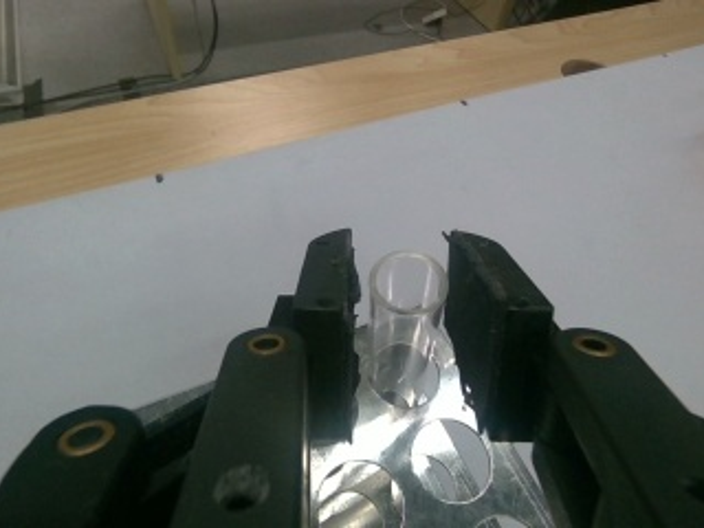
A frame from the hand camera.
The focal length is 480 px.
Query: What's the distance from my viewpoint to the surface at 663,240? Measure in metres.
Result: 0.261 metres.
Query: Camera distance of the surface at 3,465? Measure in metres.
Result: Looks like 0.166 metres.
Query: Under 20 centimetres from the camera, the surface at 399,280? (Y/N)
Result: Y.
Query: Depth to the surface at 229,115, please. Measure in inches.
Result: Estimated at 12.8 inches.
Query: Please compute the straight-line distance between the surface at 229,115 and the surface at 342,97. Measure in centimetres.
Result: Around 8.2 centimetres, point to point.
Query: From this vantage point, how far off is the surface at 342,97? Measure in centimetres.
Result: Maybe 34.7 centimetres.
